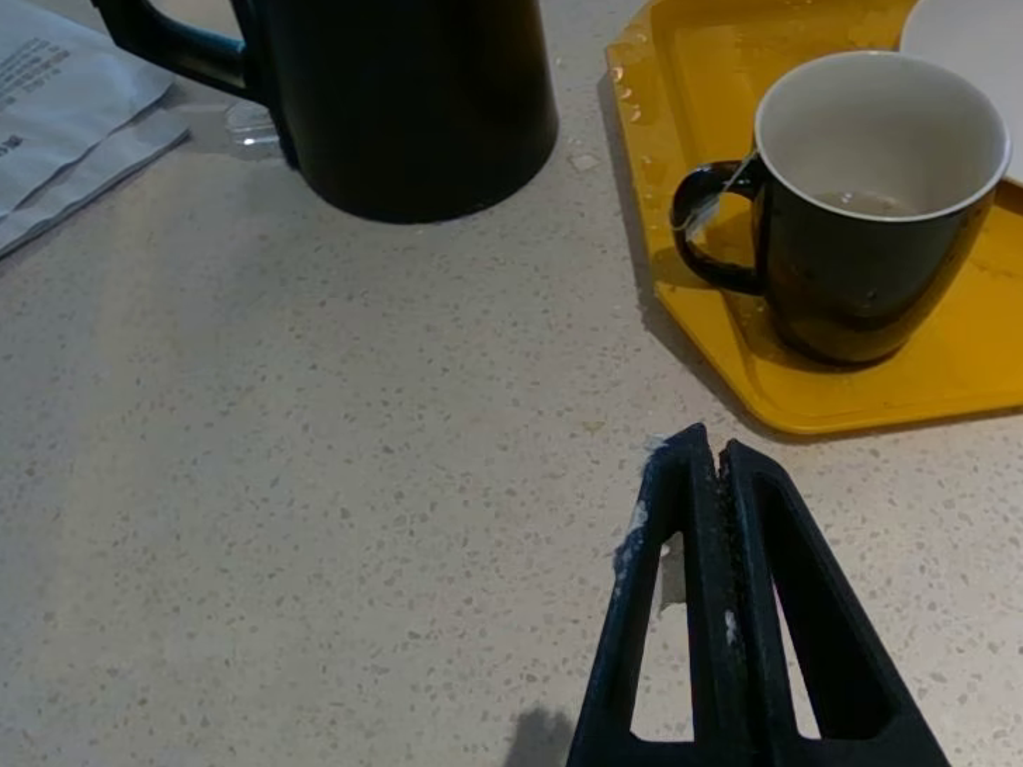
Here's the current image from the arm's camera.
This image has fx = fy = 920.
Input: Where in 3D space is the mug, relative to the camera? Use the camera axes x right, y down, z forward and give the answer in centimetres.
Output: 9.8, -13.4, 38.1
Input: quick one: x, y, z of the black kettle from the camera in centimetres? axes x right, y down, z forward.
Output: -9.9, -17.7, 37.8
